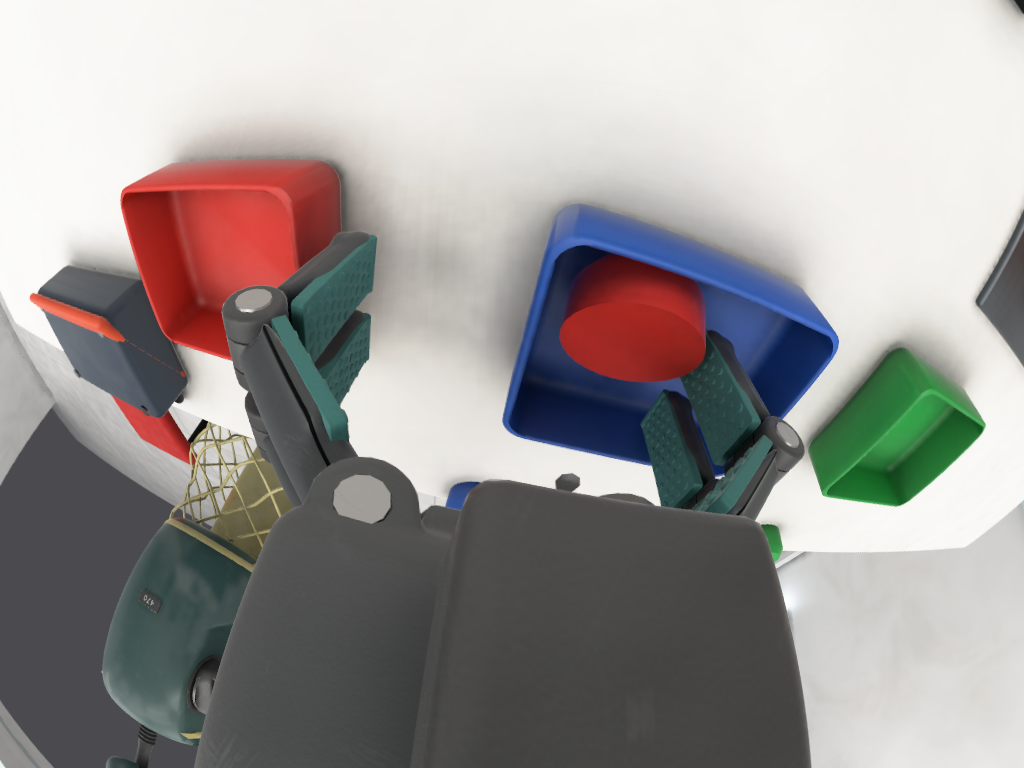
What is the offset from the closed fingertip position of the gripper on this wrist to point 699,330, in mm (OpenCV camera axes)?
(49, 0, -30)

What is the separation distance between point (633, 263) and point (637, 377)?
0.05 m

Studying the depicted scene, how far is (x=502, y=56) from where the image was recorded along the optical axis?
0.09 m

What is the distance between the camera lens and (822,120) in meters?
0.08

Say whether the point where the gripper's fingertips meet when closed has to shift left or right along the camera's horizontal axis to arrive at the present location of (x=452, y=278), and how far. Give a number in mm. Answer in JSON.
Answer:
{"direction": "left", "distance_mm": 30}

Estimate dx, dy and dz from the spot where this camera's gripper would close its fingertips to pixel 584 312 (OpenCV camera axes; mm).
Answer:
(15, -6, -23)

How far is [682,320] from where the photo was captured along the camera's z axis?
0.10 meters

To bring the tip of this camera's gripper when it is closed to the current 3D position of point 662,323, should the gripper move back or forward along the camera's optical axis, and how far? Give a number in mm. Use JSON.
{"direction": "back", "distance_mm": 29}

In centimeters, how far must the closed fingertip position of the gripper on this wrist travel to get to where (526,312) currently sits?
2.8

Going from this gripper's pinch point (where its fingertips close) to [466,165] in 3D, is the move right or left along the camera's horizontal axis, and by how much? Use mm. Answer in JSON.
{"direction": "left", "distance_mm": 21}

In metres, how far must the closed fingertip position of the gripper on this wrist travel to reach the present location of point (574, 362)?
0.04

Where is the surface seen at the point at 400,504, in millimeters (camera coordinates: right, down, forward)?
(-15, 16, 50)

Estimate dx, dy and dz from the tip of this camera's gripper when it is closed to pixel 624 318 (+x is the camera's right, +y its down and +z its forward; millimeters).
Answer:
(27, -4, -26)

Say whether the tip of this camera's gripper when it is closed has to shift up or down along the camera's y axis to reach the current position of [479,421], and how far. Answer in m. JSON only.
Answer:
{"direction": "down", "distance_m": 0.036}

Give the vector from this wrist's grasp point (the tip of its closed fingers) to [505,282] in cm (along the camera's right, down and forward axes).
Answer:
(-0.8, -2.5, 1.6)

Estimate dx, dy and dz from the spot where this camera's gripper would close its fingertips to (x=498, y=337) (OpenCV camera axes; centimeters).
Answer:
(-1.2, -0.5, 3.5)

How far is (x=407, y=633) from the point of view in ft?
0.12

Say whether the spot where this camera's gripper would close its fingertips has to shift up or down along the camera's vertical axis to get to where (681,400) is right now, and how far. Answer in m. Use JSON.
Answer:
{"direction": "down", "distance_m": 0.022}

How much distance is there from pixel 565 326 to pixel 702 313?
0.04 meters

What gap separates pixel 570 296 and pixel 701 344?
44mm
